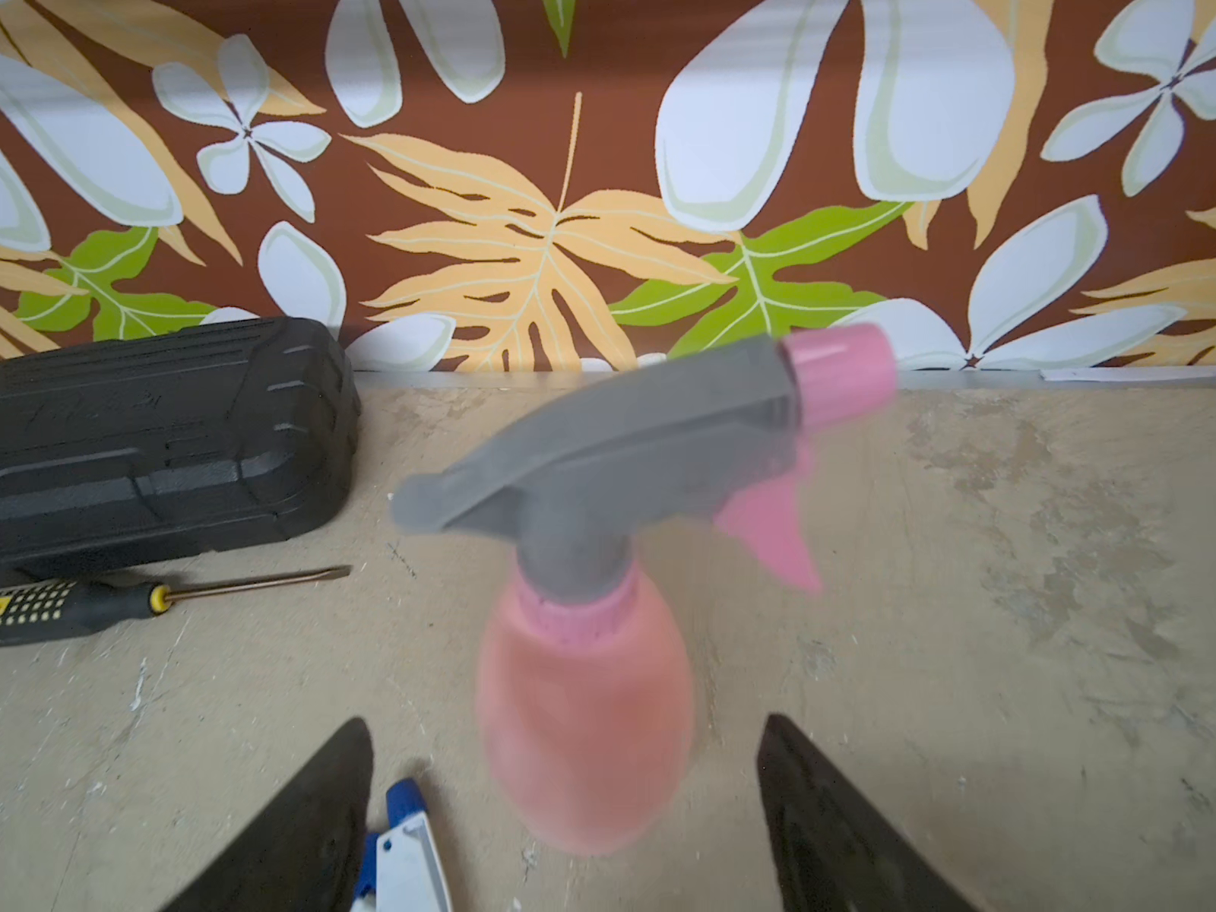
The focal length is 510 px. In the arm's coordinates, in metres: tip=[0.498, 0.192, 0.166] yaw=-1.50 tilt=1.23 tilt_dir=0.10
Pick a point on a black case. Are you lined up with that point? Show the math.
Black case: pixel (95, 457)
Where the gripper would land, going straight down: (591, 874)
Gap right in the image ≈ -0.256 m
Gap up in the image ≈ 0.156 m
Image right, in the arm's axes = (cos(yaw), sin(yaw)) = (cos(-1.50), sin(-1.50)) = (0.071, -0.997)
Image up, in the arm's axes = (-sin(yaw), cos(yaw)) = (0.997, 0.071)
Move = gap right × image right + gap up × image up = -0.256 × (0.071, -0.997) + 0.156 × (0.997, 0.071) = (0.137, 0.266) m
New position = tip + move = (0.498, 0.192) + (0.137, 0.266) = (0.635, 0.458) m
Length of the move = √(0.137² + 0.266²) = 0.299 m
Lined up (within 0.02 m)? 0.299 ≥ 0.02, so no
